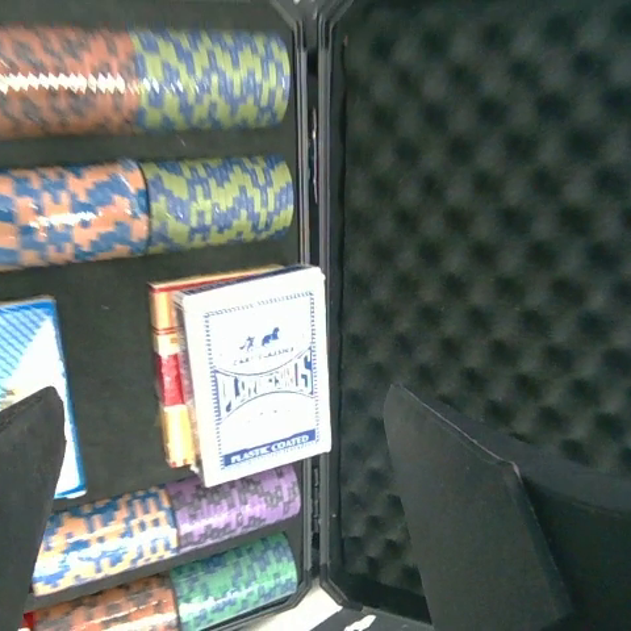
Compute the distance along the gripper's forward axis from the finger tips to the case near (575, 312). [cm] Number only.
8.8
How far sideways must you move the gripper to be aligned with the case near (575, 312) in cm?
right by 16.1
